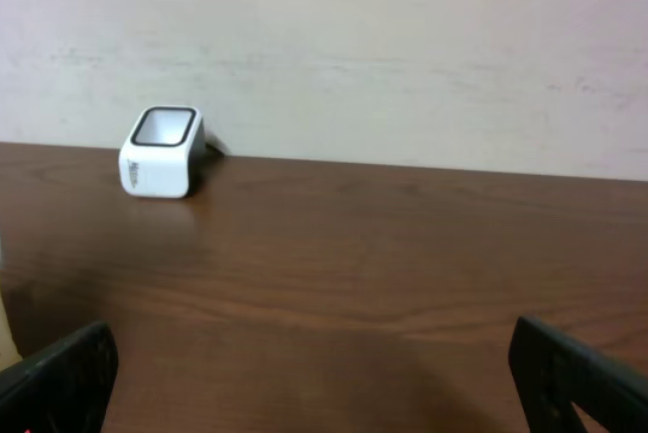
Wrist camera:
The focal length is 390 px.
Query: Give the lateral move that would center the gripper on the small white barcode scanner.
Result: 7.0 inches left
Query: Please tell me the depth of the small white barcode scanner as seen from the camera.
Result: roughly 18.8 inches
